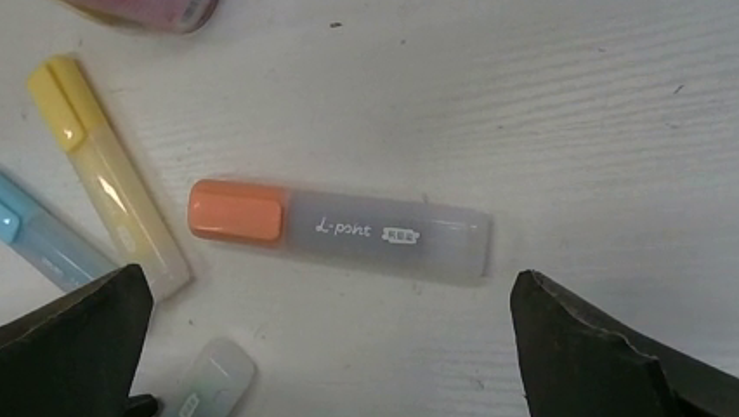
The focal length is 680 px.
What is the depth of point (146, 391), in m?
0.29
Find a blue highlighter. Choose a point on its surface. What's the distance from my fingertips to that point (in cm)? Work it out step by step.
Where the fingertips would meet: at (329, 286), depth ≈ 14.9 cm
Blue highlighter: at (37, 230), depth ≈ 30.1 cm
Ahead = object depth − fingertip depth = 30.1 − 14.9 = 15.2 cm
Right of the fingertips ≈ -13.7 cm
Down from the fingertips ≈ -0.8 cm
Distance = √(ahead² + right² + down²) = √(15.2² + (-13.7)² + (-0.8)²) = 20.5 cm
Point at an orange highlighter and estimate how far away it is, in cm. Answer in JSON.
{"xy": [340, 231], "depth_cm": 23.9}
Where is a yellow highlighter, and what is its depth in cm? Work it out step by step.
Location: (111, 183)
Opposite edges: (46, 61), (173, 294)
Span in the image = √((173 − 46)² + (294 − 61)²) = 265 px
Actual span ≈ 11.6 cm
Distance from the camera = focal length × actual span / span in the image = 680 × 11.6 / 265 = 29.8 cm
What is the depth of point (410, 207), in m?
0.23
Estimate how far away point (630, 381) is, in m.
0.09
